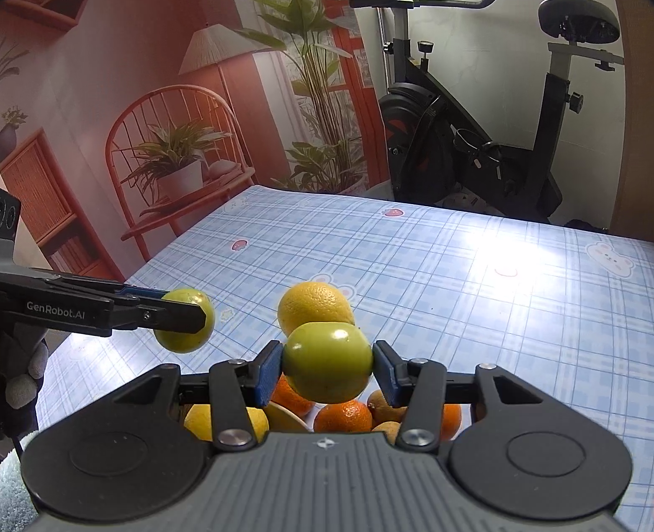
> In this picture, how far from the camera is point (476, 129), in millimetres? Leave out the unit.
801
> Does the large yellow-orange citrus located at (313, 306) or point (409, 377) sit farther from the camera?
large yellow-orange citrus located at (313, 306)
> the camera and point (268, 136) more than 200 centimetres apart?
no
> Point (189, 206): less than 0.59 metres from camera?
no
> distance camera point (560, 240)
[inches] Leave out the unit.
11.1
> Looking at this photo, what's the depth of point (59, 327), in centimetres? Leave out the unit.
10.7
